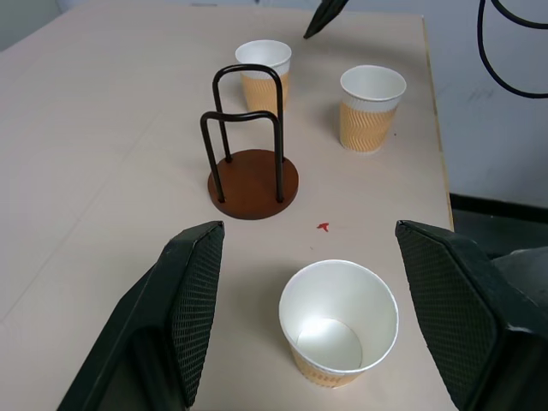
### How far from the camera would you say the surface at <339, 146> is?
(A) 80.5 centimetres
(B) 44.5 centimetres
(B)

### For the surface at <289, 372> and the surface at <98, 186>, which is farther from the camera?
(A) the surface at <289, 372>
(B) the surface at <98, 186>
(B)

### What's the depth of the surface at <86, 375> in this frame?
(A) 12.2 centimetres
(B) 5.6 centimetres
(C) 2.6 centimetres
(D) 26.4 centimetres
(B)

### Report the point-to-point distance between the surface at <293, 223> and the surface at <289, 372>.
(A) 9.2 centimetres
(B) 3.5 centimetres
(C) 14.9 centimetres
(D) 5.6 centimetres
(C)

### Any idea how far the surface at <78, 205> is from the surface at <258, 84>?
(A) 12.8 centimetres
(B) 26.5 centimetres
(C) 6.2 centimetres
(B)

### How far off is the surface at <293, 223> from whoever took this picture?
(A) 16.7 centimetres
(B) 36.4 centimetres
(B)

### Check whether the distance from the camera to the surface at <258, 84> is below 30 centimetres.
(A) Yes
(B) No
(B)

